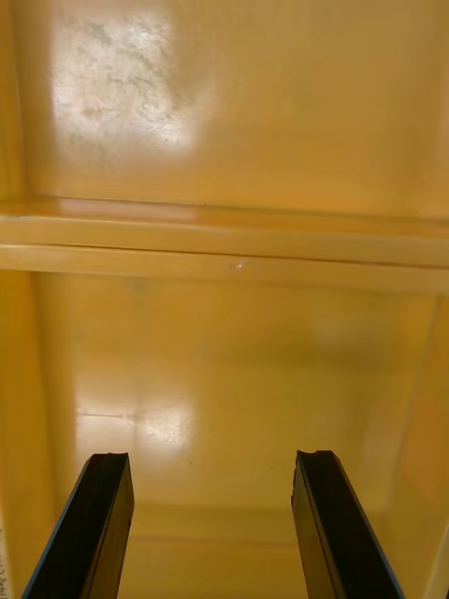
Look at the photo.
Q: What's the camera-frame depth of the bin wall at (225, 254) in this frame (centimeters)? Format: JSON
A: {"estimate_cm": 19.7}
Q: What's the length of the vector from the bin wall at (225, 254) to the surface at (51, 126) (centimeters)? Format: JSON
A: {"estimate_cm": 14.8}
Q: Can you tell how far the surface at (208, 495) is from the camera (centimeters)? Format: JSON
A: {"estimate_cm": 32.6}
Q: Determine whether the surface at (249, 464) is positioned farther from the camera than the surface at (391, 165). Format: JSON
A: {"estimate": true}
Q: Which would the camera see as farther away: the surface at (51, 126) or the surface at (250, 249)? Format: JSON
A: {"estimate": "surface at (51, 126)"}
